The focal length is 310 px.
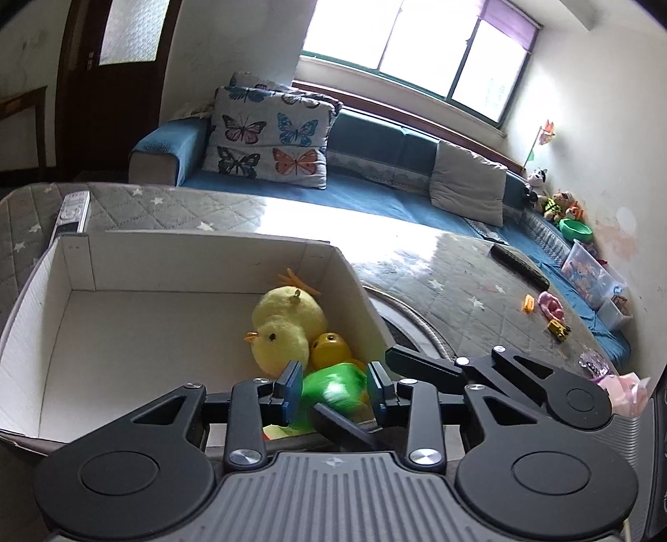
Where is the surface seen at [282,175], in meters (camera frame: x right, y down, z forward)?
(-0.253, -0.554, 1.367)

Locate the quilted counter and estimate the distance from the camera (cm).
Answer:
[438,267], 48.9 cm

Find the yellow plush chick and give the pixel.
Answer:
[286,329]

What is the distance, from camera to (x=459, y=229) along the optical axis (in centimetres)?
161.4

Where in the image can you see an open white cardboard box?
(62, 287)

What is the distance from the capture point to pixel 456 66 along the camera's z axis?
80.47 inches

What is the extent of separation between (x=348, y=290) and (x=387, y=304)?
0.114 m

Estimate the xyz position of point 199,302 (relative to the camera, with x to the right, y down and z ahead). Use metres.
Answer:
(-0.132, 0.009, 0.280)

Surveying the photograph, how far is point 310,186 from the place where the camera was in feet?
4.640

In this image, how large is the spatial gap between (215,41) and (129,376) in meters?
1.881

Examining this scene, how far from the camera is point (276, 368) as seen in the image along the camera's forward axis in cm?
22.8

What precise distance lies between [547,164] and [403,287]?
8.120ft

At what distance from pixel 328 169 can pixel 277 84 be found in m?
0.577

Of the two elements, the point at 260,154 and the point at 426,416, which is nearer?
the point at 426,416

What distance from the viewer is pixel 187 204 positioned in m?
0.420

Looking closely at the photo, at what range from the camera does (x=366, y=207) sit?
143.6 cm

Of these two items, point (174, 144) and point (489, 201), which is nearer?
point (174, 144)

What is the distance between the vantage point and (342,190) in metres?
1.511

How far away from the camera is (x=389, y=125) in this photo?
1644 mm

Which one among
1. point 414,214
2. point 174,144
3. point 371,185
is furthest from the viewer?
point 371,185
